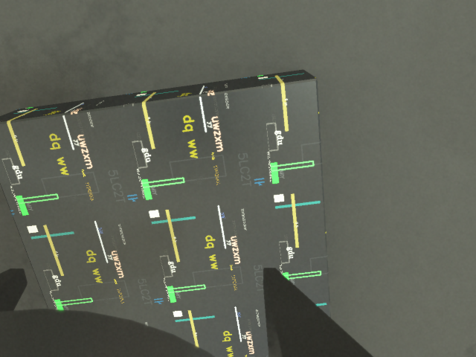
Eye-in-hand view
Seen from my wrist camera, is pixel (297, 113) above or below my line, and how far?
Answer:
On the wrist cam picture, pixel (297, 113) is away from where the fingers aim, vertically, by 2.6 cm up.
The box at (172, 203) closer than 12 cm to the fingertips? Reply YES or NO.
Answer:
YES
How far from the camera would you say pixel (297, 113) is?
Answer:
The distance from the camera to pixel (297, 113) comes out to 16.7 cm.
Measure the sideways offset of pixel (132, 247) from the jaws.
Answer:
The left/right gap between the gripper fingers and pixel (132, 247) measures 2.5 cm left.
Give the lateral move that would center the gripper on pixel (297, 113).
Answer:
The left/right gap between the gripper fingers and pixel (297, 113) measures 5.2 cm right.
